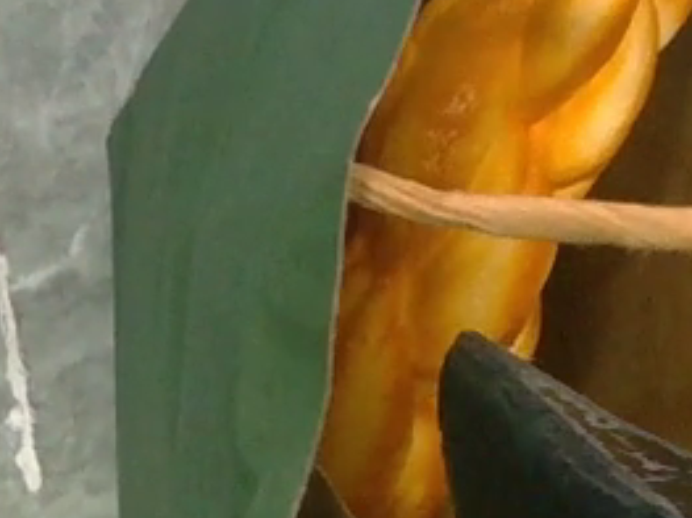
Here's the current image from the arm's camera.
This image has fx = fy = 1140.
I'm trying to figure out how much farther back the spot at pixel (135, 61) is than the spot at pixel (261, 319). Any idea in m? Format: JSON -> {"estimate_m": 0.263}
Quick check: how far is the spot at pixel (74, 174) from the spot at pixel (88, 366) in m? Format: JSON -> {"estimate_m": 0.064}
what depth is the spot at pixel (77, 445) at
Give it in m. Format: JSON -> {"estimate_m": 0.354}
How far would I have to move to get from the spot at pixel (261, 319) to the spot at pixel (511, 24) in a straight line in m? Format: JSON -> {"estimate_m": 0.089}
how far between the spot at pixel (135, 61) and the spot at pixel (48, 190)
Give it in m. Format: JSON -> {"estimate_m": 0.054}
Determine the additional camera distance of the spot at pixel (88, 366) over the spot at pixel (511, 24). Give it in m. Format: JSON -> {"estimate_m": 0.172}
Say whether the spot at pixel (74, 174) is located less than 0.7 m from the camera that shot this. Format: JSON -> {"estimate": true}
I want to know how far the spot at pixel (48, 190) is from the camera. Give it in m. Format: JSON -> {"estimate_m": 0.366}
